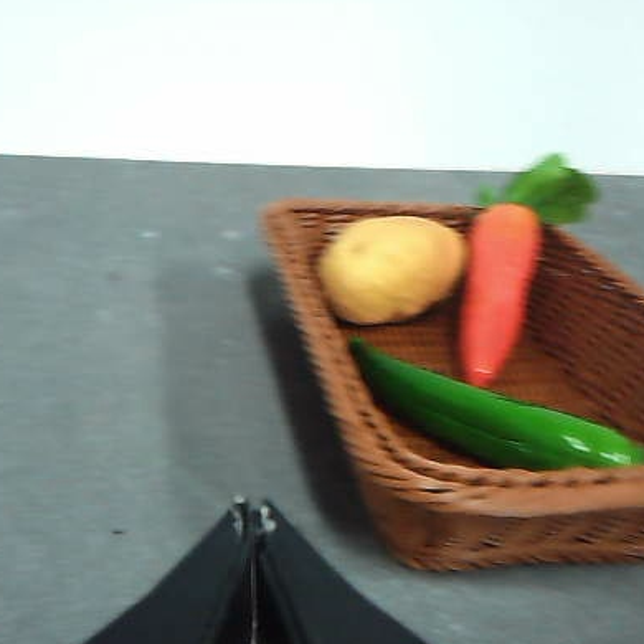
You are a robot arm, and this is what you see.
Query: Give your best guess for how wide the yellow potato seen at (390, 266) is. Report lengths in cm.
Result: ~6.1 cm
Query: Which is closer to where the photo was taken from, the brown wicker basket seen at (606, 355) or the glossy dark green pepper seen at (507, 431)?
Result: the glossy dark green pepper
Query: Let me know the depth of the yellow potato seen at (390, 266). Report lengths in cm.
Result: ~42.0 cm
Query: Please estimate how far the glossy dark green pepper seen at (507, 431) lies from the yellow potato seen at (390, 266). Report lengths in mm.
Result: ~134 mm
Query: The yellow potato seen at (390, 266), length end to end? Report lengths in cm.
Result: ~8.7 cm
